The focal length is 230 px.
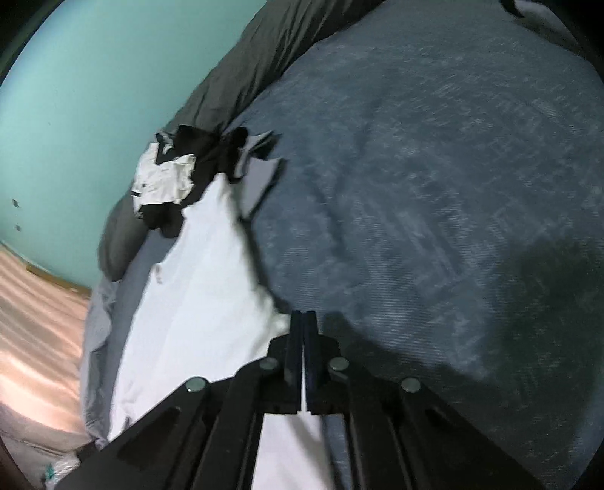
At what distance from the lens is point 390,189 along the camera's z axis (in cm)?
13.1

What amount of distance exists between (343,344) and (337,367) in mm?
41

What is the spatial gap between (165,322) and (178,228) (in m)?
0.211

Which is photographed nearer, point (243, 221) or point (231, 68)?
point (243, 221)

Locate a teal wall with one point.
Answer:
(76, 94)

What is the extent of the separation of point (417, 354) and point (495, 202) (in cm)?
8.2

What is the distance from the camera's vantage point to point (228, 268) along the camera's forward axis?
0.192 meters

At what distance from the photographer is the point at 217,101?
500 mm

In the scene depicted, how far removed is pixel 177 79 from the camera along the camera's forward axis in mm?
612

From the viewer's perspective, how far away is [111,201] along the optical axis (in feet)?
3.039

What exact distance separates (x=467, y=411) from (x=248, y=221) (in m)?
0.229

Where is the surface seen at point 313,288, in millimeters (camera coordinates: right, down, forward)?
(7, 18, 142)

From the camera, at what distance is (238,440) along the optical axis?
44 millimetres

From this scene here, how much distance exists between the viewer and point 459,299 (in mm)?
84

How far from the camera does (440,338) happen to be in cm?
8.3

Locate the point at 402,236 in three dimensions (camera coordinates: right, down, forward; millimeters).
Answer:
(53, -12, 115)

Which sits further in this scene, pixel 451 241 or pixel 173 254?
pixel 173 254
